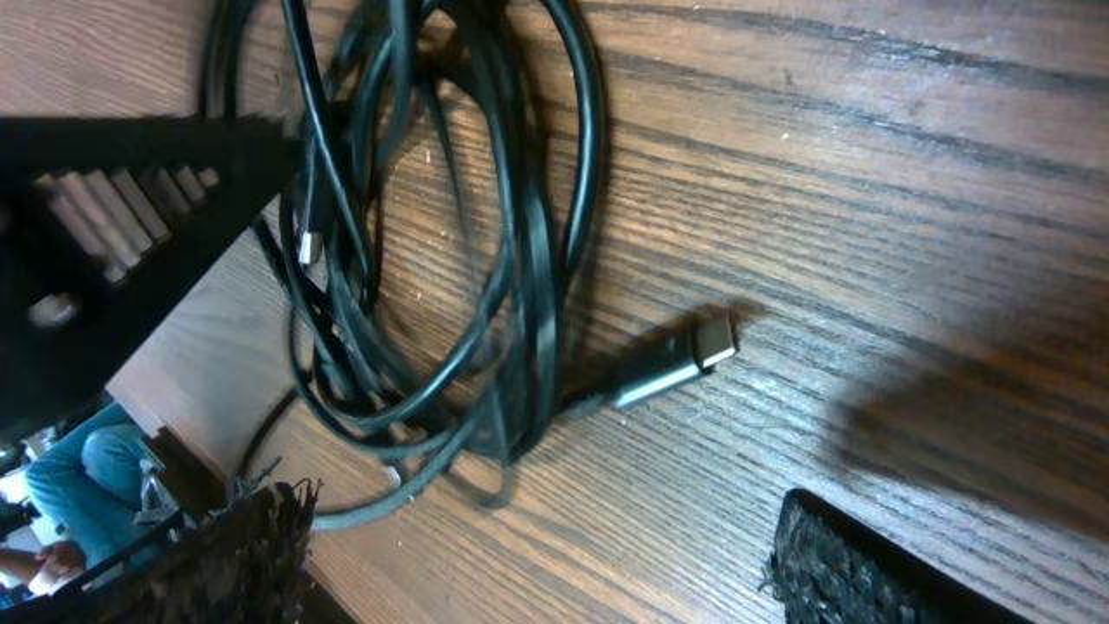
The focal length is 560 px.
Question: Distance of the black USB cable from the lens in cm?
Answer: roughly 14.4 centimeters

